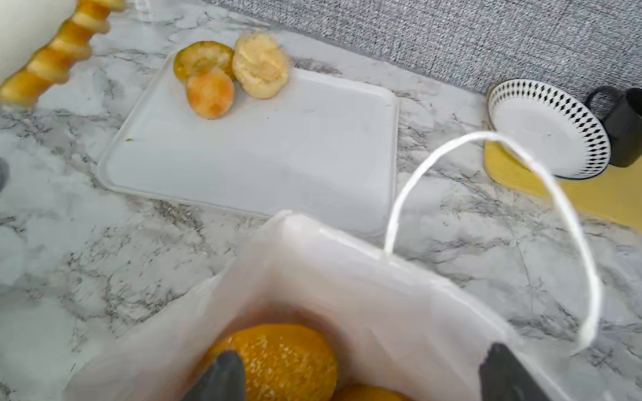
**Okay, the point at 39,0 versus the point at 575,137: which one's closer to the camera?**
The point at 39,0, I think.

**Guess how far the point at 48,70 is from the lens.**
Around 19.4 centimeters.

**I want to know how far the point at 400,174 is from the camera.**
The camera is 58.1 centimeters from the point at 400,174.

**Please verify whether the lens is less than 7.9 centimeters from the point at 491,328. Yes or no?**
No.

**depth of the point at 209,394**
Around 8.6 centimeters.

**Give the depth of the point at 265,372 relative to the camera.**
Looks like 23.1 centimeters.

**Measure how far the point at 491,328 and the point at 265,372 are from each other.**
12.4 centimeters or so.

